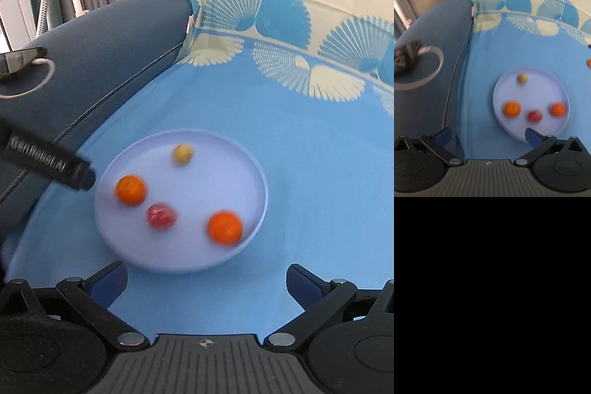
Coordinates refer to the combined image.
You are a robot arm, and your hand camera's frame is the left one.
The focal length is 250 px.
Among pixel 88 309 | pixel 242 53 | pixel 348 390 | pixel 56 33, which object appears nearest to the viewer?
pixel 348 390

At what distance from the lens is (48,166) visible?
0.123m

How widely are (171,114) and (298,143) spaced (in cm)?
21.0

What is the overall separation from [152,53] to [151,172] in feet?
0.970

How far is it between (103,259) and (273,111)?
0.351 metres

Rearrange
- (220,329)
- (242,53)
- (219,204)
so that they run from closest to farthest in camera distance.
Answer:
(220,329), (219,204), (242,53)

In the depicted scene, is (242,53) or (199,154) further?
(242,53)

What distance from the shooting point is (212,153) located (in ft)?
1.112

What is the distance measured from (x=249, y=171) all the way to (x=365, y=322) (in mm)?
266

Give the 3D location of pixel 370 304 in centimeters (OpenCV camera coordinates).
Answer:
(6.4, 3.9, 7.2)

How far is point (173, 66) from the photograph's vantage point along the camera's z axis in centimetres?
51.8

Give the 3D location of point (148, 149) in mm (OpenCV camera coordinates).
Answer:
(-66, -66, 343)

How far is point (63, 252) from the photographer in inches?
10.68

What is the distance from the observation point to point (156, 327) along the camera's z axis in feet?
0.738

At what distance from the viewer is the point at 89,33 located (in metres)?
0.341

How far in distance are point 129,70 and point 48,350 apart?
18.58 inches

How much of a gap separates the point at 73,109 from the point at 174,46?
311 mm

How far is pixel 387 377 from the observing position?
0.032 meters

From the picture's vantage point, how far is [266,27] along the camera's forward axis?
1.608 ft

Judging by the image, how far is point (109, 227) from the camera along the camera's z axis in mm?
276

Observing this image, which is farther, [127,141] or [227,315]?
[127,141]

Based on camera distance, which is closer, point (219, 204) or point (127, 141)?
point (219, 204)

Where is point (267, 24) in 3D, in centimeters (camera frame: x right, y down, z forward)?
(15.9, -40.4, 48.4)
